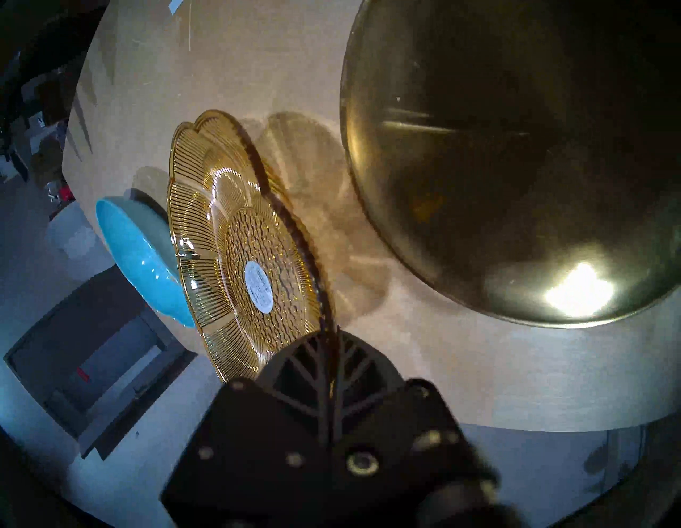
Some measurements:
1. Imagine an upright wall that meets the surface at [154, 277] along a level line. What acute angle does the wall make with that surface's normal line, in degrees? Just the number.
48
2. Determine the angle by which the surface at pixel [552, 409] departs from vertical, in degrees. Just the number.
90
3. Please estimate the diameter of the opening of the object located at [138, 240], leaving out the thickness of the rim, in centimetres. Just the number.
21
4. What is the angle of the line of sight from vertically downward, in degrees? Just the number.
46
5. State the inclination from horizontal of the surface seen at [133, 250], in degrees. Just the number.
49
